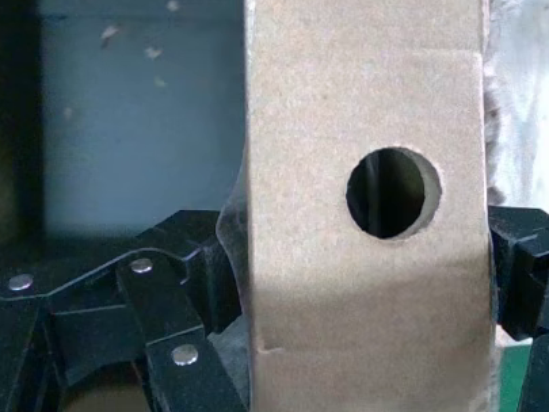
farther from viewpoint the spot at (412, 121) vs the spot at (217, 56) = The spot at (217, 56)
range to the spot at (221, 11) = 442 mm
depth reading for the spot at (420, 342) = 123 mm
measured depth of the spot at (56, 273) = 115 mm
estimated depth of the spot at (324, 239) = 120 mm
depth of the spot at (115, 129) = 463 mm
